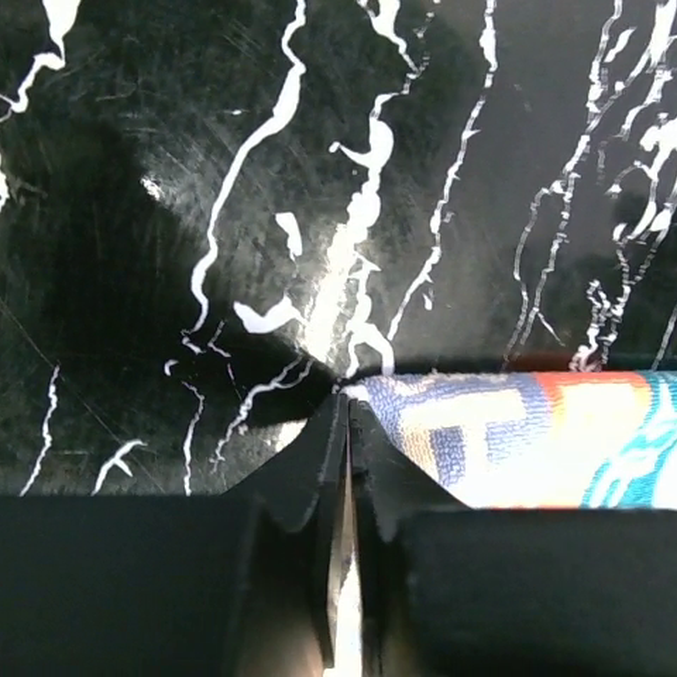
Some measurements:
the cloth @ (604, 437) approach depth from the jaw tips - 2 centimetres
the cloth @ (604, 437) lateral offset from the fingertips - 9 centimetres to the right
